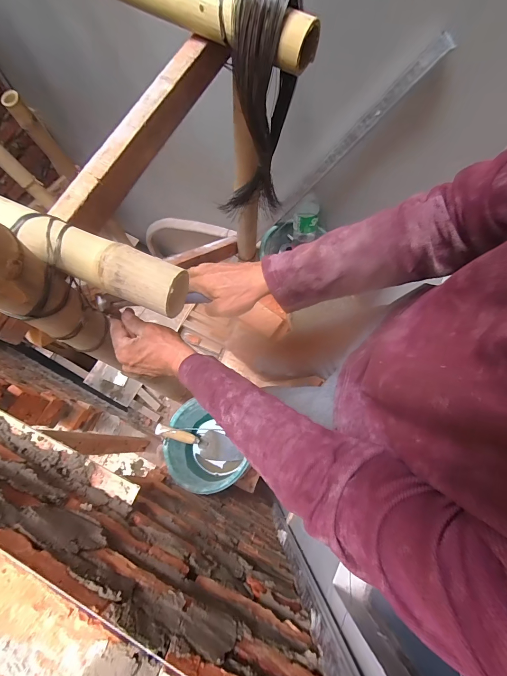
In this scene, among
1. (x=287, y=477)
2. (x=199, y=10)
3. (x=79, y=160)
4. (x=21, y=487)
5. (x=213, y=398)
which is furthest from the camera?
(x=79, y=160)

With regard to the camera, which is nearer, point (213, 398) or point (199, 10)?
point (213, 398)

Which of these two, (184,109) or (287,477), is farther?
(184,109)

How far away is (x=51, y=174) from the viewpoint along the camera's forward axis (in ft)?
4.85

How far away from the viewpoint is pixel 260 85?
20.31 inches

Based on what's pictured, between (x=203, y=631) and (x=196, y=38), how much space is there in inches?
32.18

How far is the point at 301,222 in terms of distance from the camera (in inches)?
41.20

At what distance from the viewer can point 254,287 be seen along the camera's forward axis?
15.90 inches

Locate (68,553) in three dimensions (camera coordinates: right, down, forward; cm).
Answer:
(-21.2, 24.6, 34.2)

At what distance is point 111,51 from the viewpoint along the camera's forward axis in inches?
37.75

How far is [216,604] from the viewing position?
0.39m

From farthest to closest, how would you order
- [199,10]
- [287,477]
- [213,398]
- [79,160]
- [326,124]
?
[79,160] → [326,124] → [199,10] → [213,398] → [287,477]

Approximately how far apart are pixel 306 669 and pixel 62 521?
344mm

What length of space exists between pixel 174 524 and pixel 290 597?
0.783 ft

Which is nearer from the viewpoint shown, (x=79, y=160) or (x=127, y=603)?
(x=127, y=603)

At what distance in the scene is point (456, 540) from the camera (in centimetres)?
17.2

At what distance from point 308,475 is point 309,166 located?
3.015 feet

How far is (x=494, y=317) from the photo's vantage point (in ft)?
0.83

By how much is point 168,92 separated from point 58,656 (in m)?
0.68

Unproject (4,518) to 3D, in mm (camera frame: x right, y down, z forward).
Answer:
(-281, 204, 339)

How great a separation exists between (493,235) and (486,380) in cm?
15.9

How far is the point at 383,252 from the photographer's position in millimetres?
368

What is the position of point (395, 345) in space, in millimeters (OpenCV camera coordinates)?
(158, 9, 351)
